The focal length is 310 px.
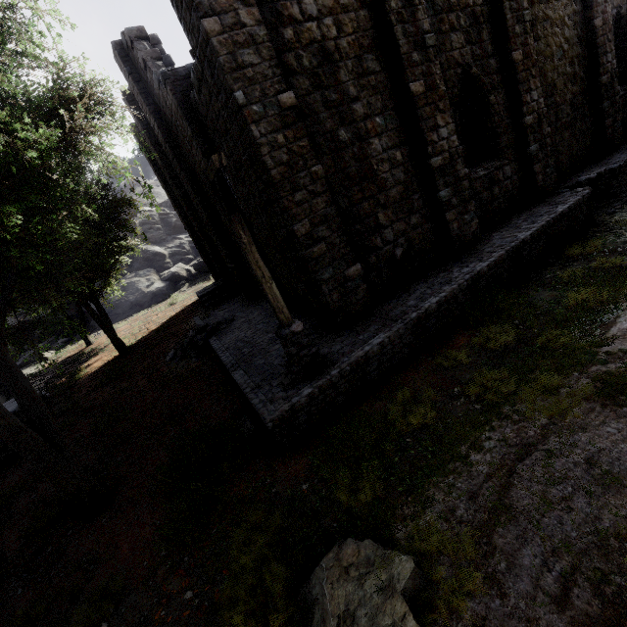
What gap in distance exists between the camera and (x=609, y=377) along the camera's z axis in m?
4.86

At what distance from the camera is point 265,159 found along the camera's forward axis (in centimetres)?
714

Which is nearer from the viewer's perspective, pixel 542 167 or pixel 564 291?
pixel 564 291

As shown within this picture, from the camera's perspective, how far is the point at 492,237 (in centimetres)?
1037

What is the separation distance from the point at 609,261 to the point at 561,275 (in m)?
1.03

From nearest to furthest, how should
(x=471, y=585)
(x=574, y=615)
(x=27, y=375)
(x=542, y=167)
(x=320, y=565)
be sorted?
(x=574, y=615)
(x=471, y=585)
(x=320, y=565)
(x=542, y=167)
(x=27, y=375)

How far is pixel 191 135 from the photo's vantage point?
36.1 feet

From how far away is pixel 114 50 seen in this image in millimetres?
13898

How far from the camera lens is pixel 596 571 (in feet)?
9.94

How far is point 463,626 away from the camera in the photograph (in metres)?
3.04

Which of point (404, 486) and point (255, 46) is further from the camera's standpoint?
point (255, 46)

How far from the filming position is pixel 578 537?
3307mm

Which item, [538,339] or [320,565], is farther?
[538,339]

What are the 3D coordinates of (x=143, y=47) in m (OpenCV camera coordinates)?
(-6.76, -10.58, 12.47)

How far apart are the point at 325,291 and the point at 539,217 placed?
7.75 meters

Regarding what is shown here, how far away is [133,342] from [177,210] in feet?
34.4

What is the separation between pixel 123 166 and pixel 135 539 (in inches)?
313

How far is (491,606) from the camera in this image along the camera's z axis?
309cm

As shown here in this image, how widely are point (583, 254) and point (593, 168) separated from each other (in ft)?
21.3

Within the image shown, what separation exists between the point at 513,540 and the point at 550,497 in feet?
2.34

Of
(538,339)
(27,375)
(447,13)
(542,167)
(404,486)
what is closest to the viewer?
(404,486)

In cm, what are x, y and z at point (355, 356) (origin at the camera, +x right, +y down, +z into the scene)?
(93, 95, 702)

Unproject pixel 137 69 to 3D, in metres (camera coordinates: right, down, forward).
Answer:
(-7.76, -10.78, 13.83)
